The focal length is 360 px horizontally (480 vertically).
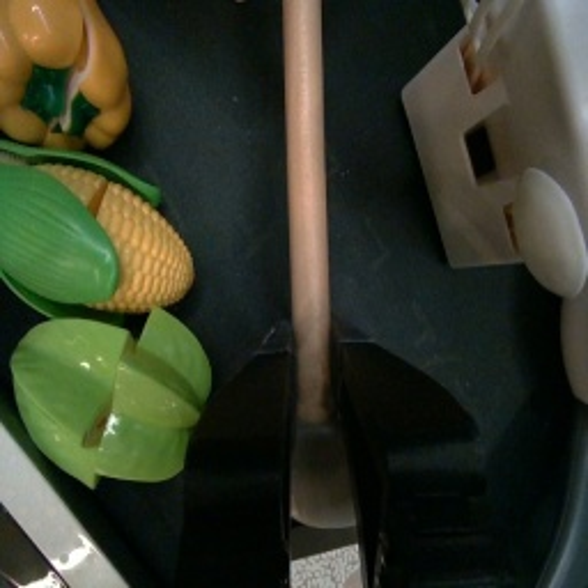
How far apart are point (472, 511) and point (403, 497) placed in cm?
1.3

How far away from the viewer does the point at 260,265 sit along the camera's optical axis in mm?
162

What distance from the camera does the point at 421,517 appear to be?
0.07 metres

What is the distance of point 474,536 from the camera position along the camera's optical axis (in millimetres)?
67

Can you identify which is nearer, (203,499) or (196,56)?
(203,499)

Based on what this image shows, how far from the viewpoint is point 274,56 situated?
163 millimetres

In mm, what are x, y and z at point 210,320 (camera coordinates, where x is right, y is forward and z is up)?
(-36, 157, -8)

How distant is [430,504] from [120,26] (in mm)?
174

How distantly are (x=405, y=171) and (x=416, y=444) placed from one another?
0.12 metres

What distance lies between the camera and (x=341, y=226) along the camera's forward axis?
0.548 feet

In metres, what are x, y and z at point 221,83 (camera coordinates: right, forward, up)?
(-0.032, 0.159, 0.070)

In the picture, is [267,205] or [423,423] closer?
[423,423]

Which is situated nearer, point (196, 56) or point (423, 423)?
point (423, 423)

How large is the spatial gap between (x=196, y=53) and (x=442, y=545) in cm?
16.2

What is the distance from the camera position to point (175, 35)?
0.512ft

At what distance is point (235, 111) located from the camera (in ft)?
0.53

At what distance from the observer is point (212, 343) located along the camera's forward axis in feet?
0.52

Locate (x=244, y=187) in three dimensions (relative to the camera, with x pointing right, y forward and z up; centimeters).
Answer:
(-2.2, 16.1, 3.6)

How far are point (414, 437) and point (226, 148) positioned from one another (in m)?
0.12

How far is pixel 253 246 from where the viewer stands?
6.34 inches

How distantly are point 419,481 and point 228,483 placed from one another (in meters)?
0.04
